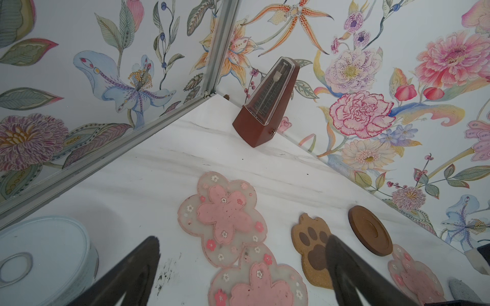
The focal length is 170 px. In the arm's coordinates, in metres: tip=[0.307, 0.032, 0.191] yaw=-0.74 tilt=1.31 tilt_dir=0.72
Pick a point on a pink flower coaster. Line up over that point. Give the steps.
Pink flower coaster: pixel (218, 215)
Going straight down, the gripper lands at: (185, 303)
Error right in the image ≈ 0.030 m
Error up in the image ≈ 0.110 m
Image right, in the arm's axes = (cos(yaw), sin(yaw)) = (cos(-0.74), sin(-0.74)) = (0.738, -0.674)
Image up, in the arm's axes = (-sin(yaw), cos(yaw)) = (0.674, 0.738)
Move = error right · image right + error up · image up = 0.030 · (0.738, -0.674) + 0.110 · (0.674, 0.738) = (0.096, 0.061) m
Goal = tip + move = (0.307, 0.032) + (0.096, 0.061) = (0.403, 0.093) m
Length of the move = √(0.096² + 0.061²) = 0.114 m
Lined up before moving (within 0.02 m)? 0.114 ≥ 0.02, so no
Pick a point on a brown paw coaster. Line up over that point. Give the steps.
Brown paw coaster: pixel (310, 233)
Going straight down, the gripper lands at: (185, 303)
Error right in the image ≈ 0.220 m
Error up in the image ≈ 0.109 m
Image right, in the arm's axes = (cos(yaw), sin(yaw)) = (cos(-0.74), sin(-0.74)) = (0.738, -0.674)
Image up, in the arm's axes = (-sin(yaw), cos(yaw)) = (0.674, 0.738)
Move = error right · image right + error up · image up = 0.220 · (0.738, -0.674) + 0.109 · (0.674, 0.738) = (0.236, -0.068) m
Goal = tip + move = (0.307, 0.032) + (0.236, -0.068) = (0.543, -0.036) m
Length of the move = √(0.236² + (-0.068)²) = 0.246 m
Lined up before moving (within 0.02 m)? 0.246 ≥ 0.02, so no
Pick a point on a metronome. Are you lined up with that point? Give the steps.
Metronome: pixel (257, 121)
Going straight down, the gripper lands at: (185, 303)
Error right in the image ≈ 0.092 m
Error up in the image ≈ 0.320 m
Image right, in the arm's axes = (cos(yaw), sin(yaw)) = (cos(-0.74), sin(-0.74)) = (0.738, -0.674)
Image up, in the arm's axes = (-sin(yaw), cos(yaw)) = (0.674, 0.738)
Move = error right · image right + error up · image up = 0.092 · (0.738, -0.674) + 0.320 · (0.674, 0.738) = (0.284, 0.174) m
Goal = tip + move = (0.307, 0.032) + (0.284, 0.174) = (0.591, 0.206) m
Length of the move = √(0.284² + 0.174²) = 0.333 m
Lined up (within 0.02 m)? 0.333 ≥ 0.02, so no
